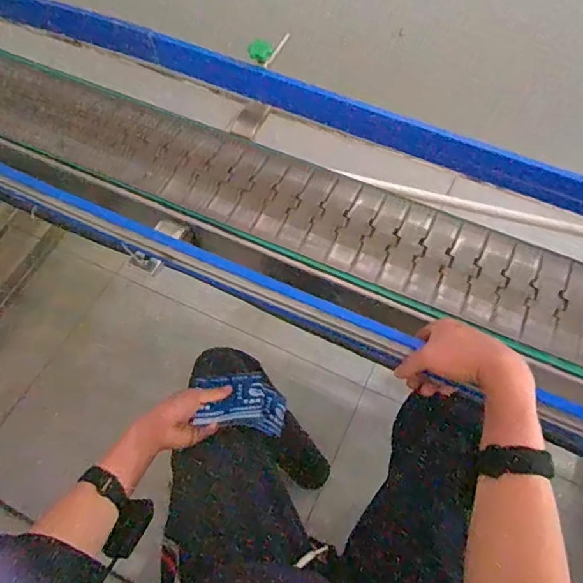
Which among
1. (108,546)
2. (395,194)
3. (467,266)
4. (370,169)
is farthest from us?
(370,169)

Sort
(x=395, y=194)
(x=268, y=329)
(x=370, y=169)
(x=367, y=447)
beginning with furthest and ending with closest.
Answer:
(x=268, y=329)
(x=367, y=447)
(x=370, y=169)
(x=395, y=194)

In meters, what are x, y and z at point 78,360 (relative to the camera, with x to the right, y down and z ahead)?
(-0.633, 0.205, 1.447)

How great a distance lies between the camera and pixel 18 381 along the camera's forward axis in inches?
55.47

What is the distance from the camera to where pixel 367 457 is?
1243 millimetres

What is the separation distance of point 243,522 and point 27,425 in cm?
101.4

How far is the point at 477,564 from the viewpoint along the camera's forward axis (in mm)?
412

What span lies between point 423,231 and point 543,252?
169mm

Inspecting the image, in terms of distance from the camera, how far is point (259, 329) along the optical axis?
1.414 metres

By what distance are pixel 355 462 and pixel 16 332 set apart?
103.9 cm

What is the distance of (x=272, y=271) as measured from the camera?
68.9cm

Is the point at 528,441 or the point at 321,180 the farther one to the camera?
the point at 321,180

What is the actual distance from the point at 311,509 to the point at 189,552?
620 mm

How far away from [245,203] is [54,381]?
3.320 ft

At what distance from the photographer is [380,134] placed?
33.69 inches

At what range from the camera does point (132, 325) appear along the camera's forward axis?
147.5 centimetres

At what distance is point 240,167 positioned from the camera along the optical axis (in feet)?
2.519

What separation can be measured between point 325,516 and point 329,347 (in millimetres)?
431

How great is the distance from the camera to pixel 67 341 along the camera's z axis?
1456mm

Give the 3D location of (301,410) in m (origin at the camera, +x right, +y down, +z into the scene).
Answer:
(0.027, 0.326, 1.335)

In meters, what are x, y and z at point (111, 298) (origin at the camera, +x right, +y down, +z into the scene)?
(-0.551, 0.021, 1.495)

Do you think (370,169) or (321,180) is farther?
(370,169)

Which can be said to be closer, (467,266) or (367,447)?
(467,266)
